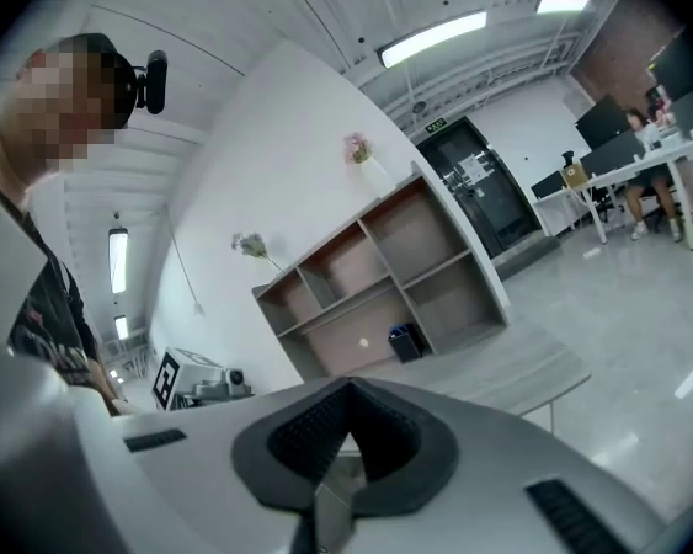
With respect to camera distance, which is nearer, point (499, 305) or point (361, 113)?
point (499, 305)

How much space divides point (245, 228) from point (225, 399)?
1.04 metres

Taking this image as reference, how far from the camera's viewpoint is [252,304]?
1069 millimetres

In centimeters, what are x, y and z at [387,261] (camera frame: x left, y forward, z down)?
(-13.0, 58.9, -5.0)

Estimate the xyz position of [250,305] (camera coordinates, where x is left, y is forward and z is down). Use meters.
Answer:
(0.598, 1.082, 0.176)

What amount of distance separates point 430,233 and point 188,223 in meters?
1.79

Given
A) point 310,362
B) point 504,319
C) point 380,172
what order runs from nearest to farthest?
point 504,319 < point 380,172 < point 310,362

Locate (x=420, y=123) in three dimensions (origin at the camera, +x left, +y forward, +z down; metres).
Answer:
(-1.104, 2.286, -2.335)

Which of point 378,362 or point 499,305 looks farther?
point 378,362

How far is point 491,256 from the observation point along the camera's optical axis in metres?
2.65

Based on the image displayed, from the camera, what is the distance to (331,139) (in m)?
0.72

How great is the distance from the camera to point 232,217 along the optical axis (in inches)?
40.61

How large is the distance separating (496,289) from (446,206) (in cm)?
37.2

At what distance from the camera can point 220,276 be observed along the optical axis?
1.17 metres

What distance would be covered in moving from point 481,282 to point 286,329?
0.84 meters

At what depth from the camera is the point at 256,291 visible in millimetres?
838

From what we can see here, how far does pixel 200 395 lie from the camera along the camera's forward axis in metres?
0.13

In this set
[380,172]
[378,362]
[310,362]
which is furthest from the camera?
[310,362]

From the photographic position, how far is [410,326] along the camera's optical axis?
2.197ft

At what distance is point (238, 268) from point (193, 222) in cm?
71.5

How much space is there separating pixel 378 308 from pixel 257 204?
0.82m

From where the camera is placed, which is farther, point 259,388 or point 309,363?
point 259,388

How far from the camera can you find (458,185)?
8.800 ft
